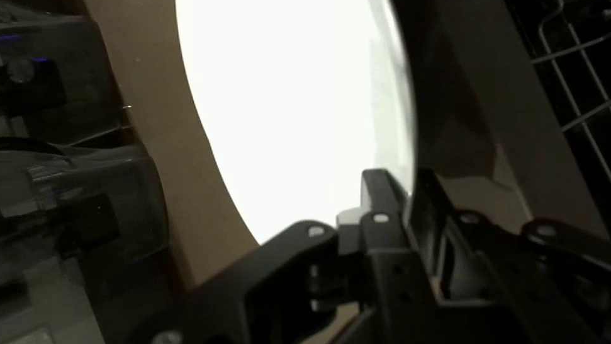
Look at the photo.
Between the spot at pixel [529, 151] and the spot at pixel [96, 68], the one that lies farther from the camera is the spot at pixel [96, 68].
Between the spot at pixel [420, 198] and the spot at pixel [73, 2], the one that lies farther from the camera is the spot at pixel [73, 2].
Between the spot at pixel [19, 32] and the spot at pixel [577, 334], the one that lies farther from the camera is the spot at pixel [19, 32].
The distance between the camera and the spot at pixel [496, 265] comes out to 9.9 cm.
The straight-line distance between the spot at pixel [96, 68] and the spot at pixel [496, 265] is 59.6 cm.
